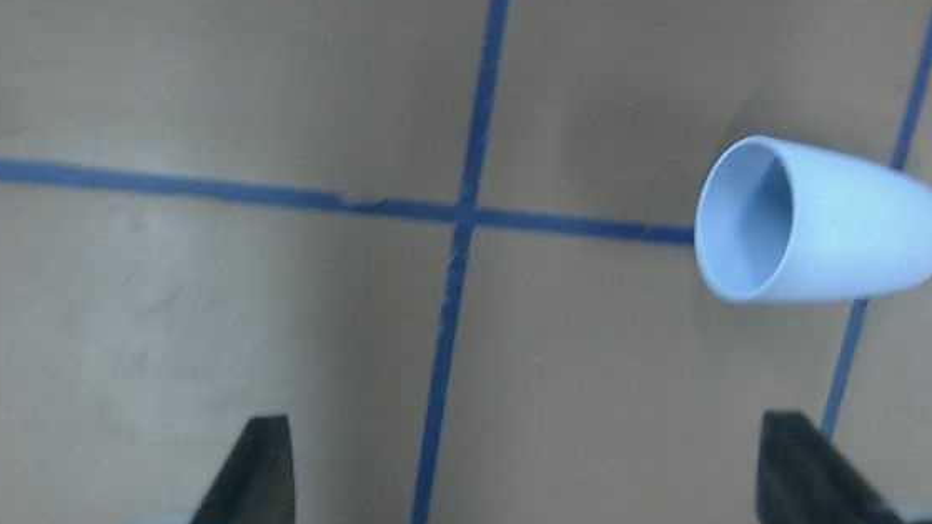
<question>In the direction the fingers point, how far is the cup ahead of the jaws?
A) 0.197 metres
B) 0.412 metres</question>
<answer>A) 0.197 metres</answer>
<question>Which way should I jog the tool to line it up with the cup, left or right?
A) left
B) right</question>
<answer>B) right</answer>
